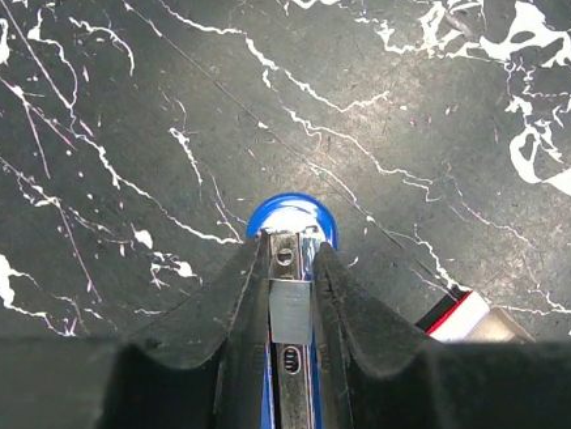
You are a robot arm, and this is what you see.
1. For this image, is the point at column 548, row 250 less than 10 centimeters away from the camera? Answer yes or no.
No
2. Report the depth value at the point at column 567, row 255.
20.0 centimeters
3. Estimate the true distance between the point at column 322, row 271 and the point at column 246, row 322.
3.3 centimeters
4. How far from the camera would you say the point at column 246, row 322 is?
8.8 centimeters
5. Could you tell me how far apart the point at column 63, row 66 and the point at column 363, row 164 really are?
14.0 centimeters
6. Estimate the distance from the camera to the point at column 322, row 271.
11.6 centimeters
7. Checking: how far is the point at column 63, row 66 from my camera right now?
22.7 centimeters
